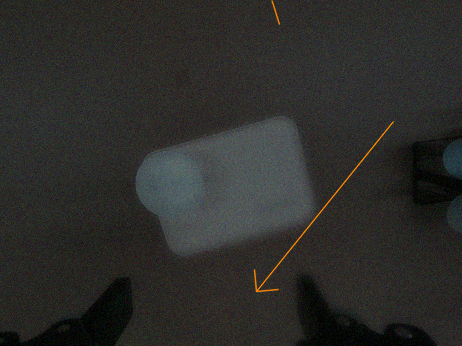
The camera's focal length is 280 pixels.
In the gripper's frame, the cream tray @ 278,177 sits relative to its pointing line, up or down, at 0.025 m up.
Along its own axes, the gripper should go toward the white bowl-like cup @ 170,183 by 0.110 m to the left and 0.016 m up.
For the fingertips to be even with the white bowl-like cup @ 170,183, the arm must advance 0.368 m.
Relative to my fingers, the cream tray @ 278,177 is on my right.
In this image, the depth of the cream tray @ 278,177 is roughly 0.554 m.
